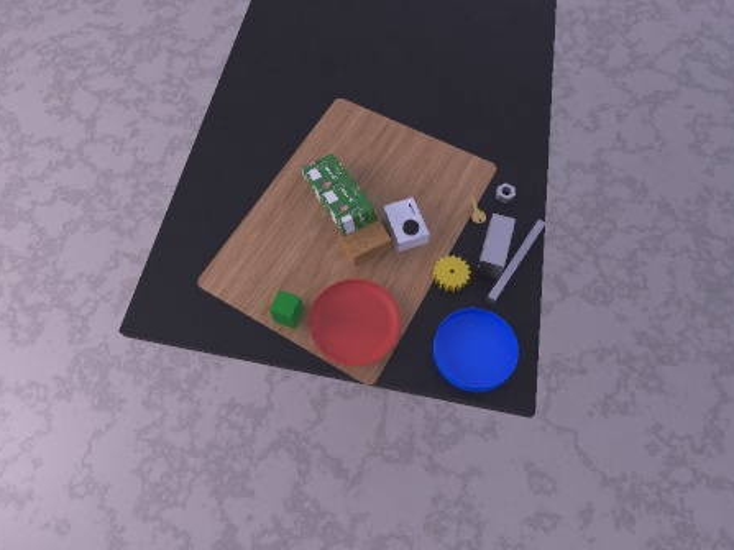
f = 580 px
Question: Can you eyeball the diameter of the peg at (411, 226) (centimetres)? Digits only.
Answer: 2.4

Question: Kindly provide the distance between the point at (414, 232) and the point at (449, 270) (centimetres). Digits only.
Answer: 7.5

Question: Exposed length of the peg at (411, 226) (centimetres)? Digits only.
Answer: 0.6

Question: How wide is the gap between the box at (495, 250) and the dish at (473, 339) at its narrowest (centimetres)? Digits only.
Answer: 6.2

